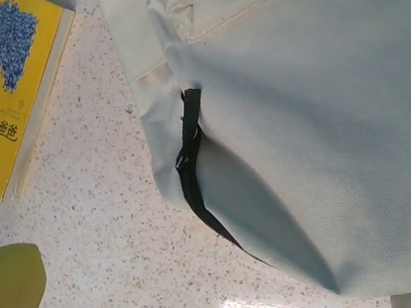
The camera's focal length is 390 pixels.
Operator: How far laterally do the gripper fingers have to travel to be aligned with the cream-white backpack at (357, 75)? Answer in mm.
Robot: My estimate is 64 millimeters to the right.
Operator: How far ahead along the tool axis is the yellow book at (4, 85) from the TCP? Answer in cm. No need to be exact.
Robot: Looks like 31 centimeters.
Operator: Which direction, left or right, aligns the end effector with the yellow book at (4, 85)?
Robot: Confirmed: left.
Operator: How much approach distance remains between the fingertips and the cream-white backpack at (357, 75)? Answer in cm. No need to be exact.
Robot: About 12 centimeters, forward only.
